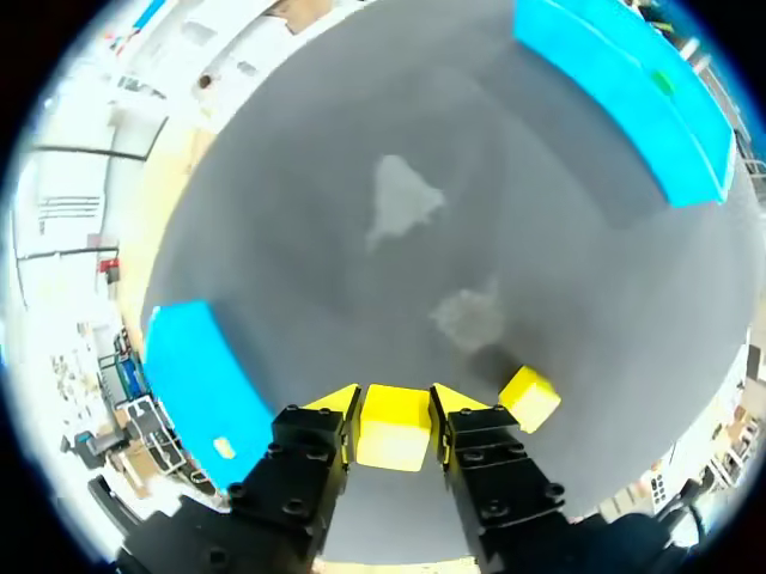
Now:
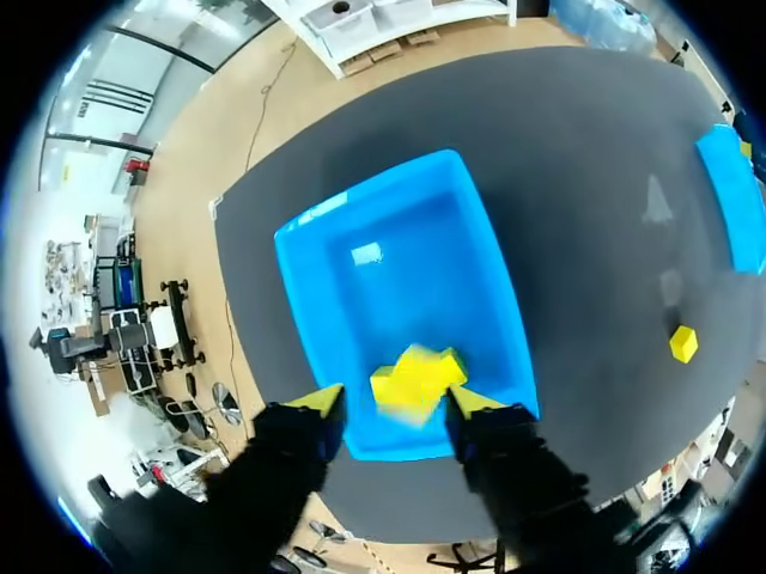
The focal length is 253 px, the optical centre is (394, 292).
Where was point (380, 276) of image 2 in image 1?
hidden
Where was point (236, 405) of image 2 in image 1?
hidden
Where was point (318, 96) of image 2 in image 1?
hidden
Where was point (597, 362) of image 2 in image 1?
hidden
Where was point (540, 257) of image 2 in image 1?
[260, 345]
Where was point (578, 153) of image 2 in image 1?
[271, 211]
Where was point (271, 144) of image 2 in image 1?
hidden
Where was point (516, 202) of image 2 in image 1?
[233, 300]
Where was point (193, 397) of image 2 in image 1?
hidden
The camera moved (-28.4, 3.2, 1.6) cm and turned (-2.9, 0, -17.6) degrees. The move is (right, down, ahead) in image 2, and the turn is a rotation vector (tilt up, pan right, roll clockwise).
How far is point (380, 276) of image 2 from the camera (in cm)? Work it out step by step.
Same point in image 1: hidden, so can't triangulate
Depth ≈ 25.4 cm
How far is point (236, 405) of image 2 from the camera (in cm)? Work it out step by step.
Same point in image 1: hidden, so can't triangulate
Depth ≈ 151.5 cm
